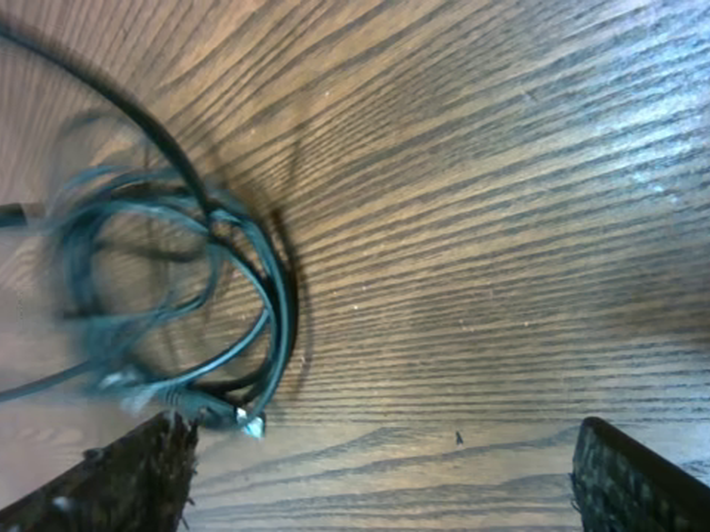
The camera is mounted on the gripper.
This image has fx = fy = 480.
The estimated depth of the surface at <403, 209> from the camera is 148 mm.
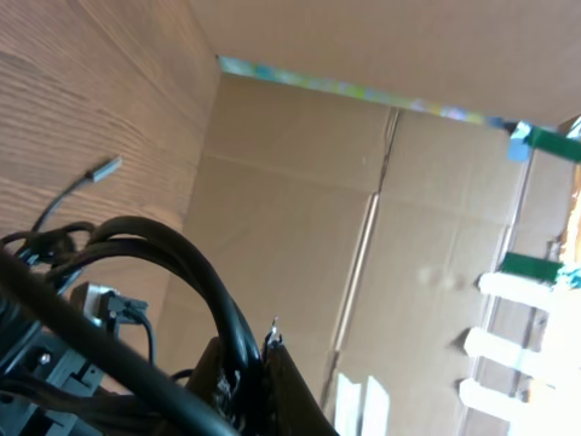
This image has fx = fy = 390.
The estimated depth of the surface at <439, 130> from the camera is 969 mm.
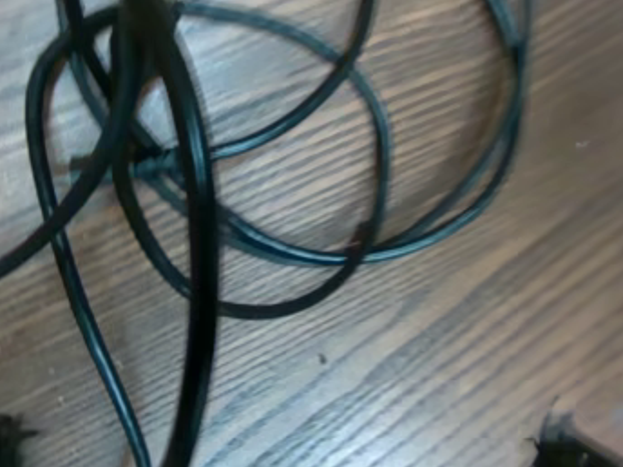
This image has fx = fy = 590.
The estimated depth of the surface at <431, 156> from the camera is 223 mm.
